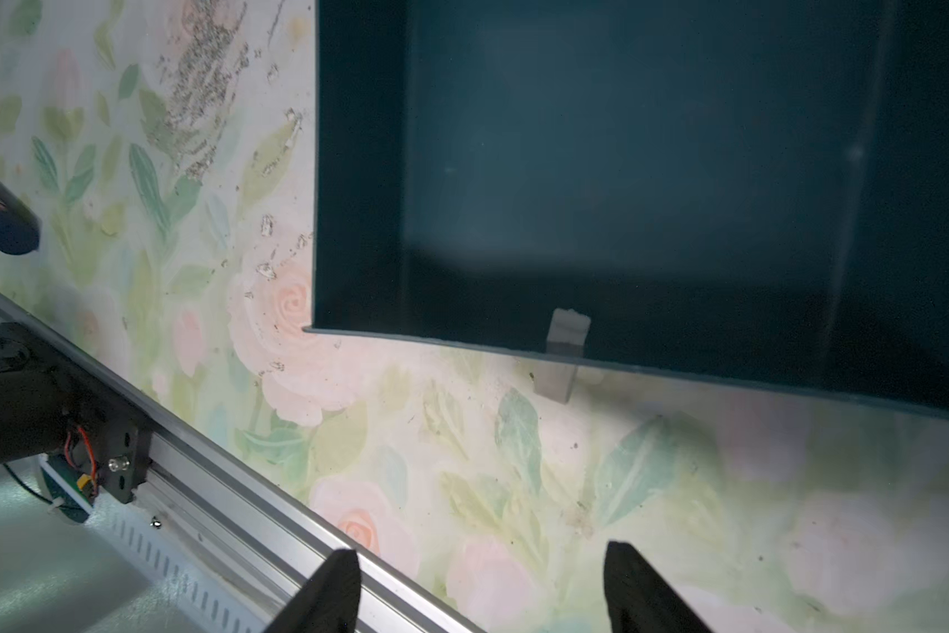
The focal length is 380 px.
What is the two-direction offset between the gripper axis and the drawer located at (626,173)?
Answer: right by 6.2 cm and up by 7.8 cm
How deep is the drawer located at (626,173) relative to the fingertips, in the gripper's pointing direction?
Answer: 10.1 cm
